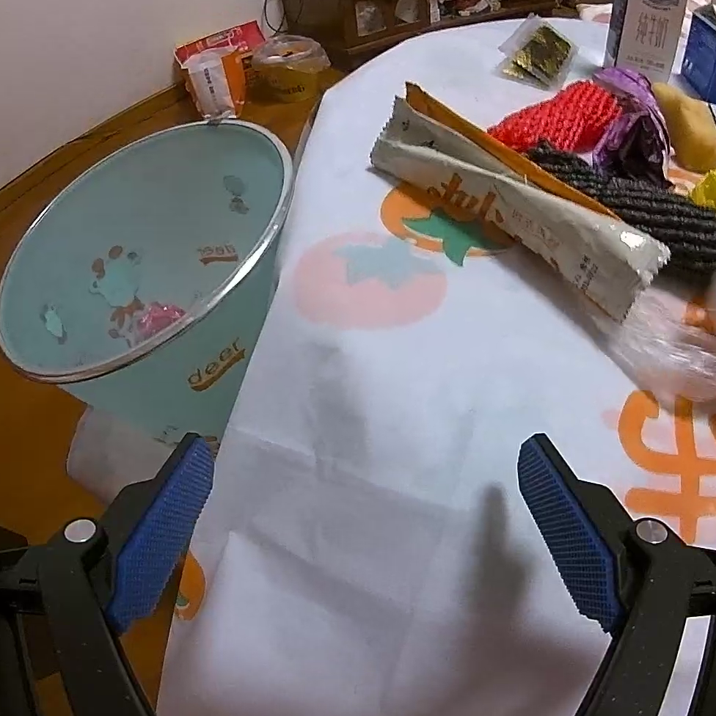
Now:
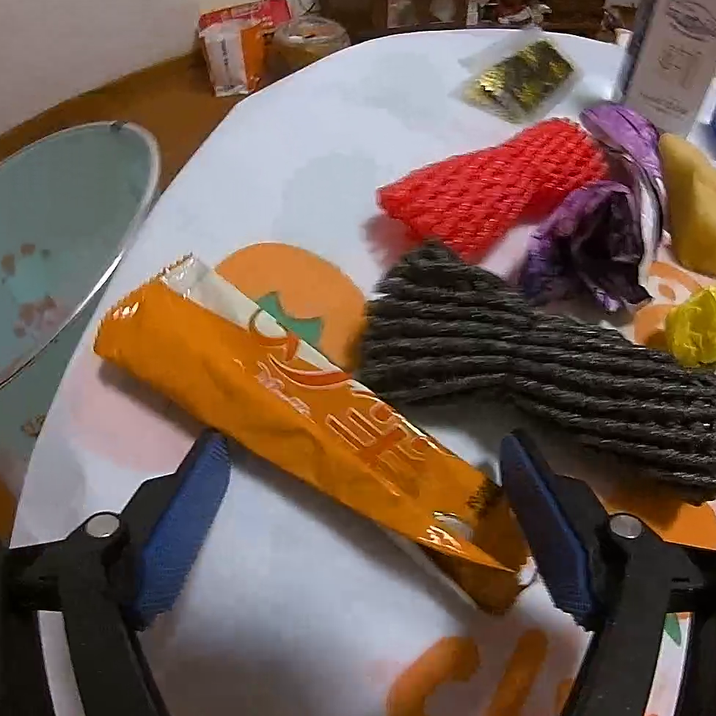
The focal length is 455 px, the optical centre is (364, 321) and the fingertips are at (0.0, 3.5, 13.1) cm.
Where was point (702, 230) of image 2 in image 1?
[695, 142]
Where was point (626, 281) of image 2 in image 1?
[657, 176]
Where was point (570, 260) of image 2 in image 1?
[621, 165]
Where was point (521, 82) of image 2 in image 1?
[542, 59]
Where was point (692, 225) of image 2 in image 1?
[687, 139]
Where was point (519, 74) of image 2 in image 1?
[539, 53]
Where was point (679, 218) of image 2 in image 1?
[677, 136]
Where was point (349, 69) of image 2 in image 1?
[406, 62]
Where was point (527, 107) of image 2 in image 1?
[551, 77]
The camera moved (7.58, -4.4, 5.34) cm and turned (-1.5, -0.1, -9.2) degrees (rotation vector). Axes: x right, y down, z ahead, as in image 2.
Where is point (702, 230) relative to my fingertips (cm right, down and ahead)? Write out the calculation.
In image 1: (695, 142)
Lens distortion: too large to triangulate
Depth by eye ≈ 16.0 cm
Right of the camera ≈ 15.3 cm
Down from the camera ≈ -4.1 cm
Offset = (right, down, depth) - fingertips = (15.3, -4.1, 16.0) - (0.0, 3.5, 13.1) = (15.3, -7.6, 2.9) cm
If I closed now, would that point be between the fingertips? no
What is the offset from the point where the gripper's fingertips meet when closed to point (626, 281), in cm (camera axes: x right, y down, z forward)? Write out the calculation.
In image 1: (657, 176)
Lens distortion: too large to triangulate
Depth by eye ≈ 14.8 cm
Right of the camera ≈ 9.8 cm
Down from the camera ≈ -1.5 cm
Offset = (right, down, depth) - fingertips = (9.8, -1.5, 14.8) - (0.0, 3.5, 13.1) = (9.8, -5.0, 1.7) cm
If I closed now, would that point be between the fingertips? no
